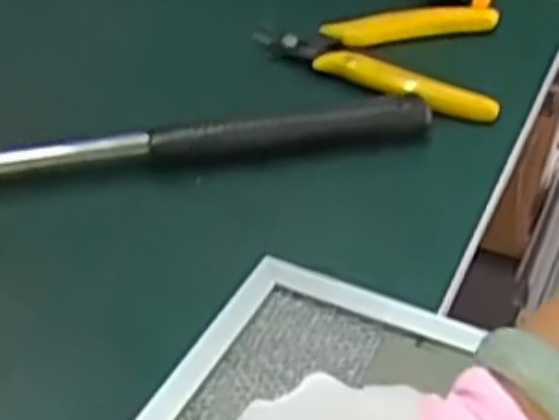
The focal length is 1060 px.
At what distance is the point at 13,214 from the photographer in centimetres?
46.2

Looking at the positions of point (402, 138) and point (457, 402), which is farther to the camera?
point (402, 138)

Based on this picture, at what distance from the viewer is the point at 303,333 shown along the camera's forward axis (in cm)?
41.8

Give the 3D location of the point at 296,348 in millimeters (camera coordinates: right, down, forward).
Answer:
(6, 53, 414)

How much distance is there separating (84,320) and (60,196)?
0.205 feet

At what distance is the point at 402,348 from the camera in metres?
0.41

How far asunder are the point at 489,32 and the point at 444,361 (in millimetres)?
219

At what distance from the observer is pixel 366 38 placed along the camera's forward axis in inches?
21.25

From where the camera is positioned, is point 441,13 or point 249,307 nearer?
point 249,307

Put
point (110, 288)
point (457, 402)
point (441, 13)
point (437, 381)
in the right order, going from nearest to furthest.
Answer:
1. point (457, 402)
2. point (437, 381)
3. point (110, 288)
4. point (441, 13)

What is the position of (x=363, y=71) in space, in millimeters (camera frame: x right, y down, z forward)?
(41, -68, 518)

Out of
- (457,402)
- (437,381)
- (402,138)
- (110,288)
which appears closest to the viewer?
(457,402)

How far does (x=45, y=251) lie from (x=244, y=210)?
9.1 centimetres

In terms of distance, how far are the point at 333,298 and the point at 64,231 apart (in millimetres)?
122

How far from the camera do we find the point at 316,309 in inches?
16.67

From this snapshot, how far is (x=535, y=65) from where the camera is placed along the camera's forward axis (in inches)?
21.62

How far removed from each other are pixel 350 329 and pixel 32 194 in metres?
0.15

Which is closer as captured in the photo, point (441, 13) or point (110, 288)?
point (110, 288)

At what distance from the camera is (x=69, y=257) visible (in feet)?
1.48

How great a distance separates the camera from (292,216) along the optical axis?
485 mm

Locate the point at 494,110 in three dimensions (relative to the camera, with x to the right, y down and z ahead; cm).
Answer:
(10.2, -4.7, 50.7)

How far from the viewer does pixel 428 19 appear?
1.784 ft

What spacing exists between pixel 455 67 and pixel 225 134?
0.14 metres
